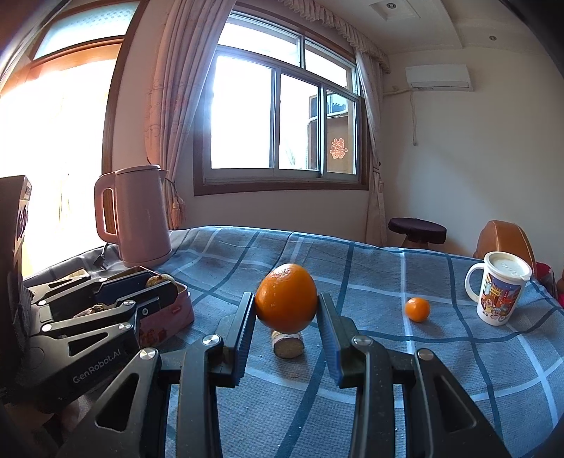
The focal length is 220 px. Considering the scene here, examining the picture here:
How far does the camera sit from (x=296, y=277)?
0.11 metres

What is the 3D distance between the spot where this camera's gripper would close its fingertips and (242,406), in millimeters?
113

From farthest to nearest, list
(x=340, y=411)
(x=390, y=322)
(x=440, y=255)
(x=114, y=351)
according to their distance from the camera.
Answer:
1. (x=440, y=255)
2. (x=390, y=322)
3. (x=340, y=411)
4. (x=114, y=351)

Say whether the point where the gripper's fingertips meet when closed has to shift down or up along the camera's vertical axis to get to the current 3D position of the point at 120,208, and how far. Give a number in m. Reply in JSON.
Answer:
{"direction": "up", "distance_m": 0.114}

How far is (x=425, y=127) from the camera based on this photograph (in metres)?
1.75

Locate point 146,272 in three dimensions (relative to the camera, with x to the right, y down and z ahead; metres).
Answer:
(-0.119, 0.026, 0.157)

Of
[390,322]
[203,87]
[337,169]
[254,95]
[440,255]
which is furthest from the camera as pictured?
[337,169]

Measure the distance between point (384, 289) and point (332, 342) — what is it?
0.966 feet

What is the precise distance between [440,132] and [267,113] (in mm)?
1814

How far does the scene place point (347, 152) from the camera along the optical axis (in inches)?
81.74

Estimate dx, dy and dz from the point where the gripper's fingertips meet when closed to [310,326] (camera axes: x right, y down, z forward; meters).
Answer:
(0.032, 0.070, 0.130)

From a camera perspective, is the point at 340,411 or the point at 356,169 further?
the point at 356,169

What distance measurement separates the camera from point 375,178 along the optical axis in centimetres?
215.1

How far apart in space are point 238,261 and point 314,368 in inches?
10.69

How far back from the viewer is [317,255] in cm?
40.2

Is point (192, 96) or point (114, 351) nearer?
point (114, 351)

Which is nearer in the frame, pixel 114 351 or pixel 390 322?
pixel 114 351

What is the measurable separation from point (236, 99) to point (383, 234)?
1.96 m

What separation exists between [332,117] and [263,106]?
81.4 centimetres

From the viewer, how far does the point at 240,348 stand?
2.93 inches

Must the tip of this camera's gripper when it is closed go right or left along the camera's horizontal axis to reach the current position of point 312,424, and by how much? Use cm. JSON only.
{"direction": "right", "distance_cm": 2.2}

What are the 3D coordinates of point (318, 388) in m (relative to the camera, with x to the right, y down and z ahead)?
(0.032, 0.136, 0.168)

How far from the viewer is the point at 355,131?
199.6cm

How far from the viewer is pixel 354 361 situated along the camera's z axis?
0.220 ft

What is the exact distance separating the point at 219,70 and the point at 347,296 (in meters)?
1.54

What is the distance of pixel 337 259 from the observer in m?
0.39

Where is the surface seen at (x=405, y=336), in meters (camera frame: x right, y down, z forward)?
(0.153, 0.119, 0.224)
